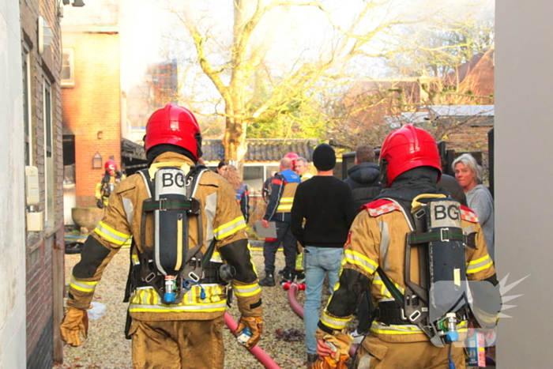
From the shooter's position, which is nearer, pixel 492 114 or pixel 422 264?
pixel 422 264

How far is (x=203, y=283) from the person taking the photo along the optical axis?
285 cm

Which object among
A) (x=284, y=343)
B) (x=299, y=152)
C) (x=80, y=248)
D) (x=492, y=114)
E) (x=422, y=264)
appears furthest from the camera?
(x=299, y=152)

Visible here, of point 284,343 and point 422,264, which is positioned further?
point 284,343

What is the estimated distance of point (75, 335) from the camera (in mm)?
2830

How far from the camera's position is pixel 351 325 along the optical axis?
599 cm

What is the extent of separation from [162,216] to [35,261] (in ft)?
5.20

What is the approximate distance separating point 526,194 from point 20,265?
8.98 feet

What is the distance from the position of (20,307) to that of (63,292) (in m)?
3.01

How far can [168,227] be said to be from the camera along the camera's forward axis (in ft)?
8.80

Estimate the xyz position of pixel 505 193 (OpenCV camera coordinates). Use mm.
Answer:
(1387, 53, 3395)

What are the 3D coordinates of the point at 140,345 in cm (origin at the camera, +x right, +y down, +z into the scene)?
(-68, 80, 279)

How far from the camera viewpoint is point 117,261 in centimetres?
1052

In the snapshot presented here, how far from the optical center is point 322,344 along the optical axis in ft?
8.25

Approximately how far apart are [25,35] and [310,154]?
18.6 metres

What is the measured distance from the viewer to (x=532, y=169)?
3127mm

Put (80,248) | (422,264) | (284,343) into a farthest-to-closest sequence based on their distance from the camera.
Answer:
(80,248)
(284,343)
(422,264)

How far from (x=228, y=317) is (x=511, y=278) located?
10.2 feet

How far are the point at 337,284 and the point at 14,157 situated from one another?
5.32ft

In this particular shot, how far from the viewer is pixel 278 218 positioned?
25.4ft

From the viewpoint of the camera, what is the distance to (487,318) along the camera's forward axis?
263cm

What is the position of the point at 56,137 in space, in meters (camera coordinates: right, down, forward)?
(-2.09, -0.45, 5.33)

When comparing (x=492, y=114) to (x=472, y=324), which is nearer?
(x=472, y=324)
